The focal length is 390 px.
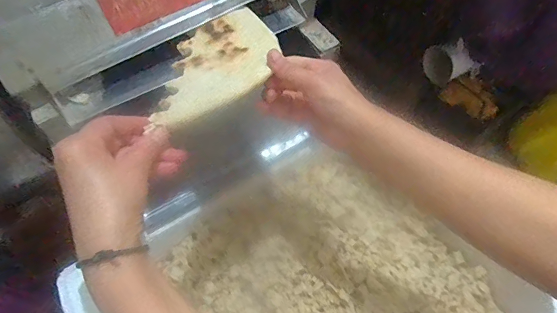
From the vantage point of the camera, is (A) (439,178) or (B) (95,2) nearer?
(A) (439,178)

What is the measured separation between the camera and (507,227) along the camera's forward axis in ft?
1.084

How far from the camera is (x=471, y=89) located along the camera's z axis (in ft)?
2.628

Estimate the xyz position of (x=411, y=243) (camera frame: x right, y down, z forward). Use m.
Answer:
(0.218, 0.142, 0.646)

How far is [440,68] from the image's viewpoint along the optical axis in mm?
807

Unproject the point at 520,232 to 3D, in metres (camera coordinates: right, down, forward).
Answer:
(0.198, 0.063, 0.324)

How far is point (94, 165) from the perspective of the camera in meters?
0.298

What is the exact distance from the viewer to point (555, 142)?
88.6 cm

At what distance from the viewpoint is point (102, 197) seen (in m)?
0.290

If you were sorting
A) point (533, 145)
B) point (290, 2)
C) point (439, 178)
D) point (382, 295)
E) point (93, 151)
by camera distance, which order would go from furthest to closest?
1. point (533, 145)
2. point (382, 295)
3. point (290, 2)
4. point (439, 178)
5. point (93, 151)

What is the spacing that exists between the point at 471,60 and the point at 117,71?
64.7 centimetres

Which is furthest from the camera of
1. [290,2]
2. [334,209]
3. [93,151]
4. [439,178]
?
[334,209]

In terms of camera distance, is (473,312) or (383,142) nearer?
(383,142)

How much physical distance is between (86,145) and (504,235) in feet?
1.143

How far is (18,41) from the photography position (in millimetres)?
397

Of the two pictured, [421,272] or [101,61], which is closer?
[101,61]

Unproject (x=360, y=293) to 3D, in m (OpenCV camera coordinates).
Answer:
(0.120, 0.202, 0.579)

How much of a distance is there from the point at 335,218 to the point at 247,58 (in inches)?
12.79

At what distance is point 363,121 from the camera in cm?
37.8

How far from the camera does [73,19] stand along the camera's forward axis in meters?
0.418

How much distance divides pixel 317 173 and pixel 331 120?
26.9 centimetres

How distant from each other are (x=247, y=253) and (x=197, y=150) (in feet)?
0.585

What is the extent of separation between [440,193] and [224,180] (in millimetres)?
349
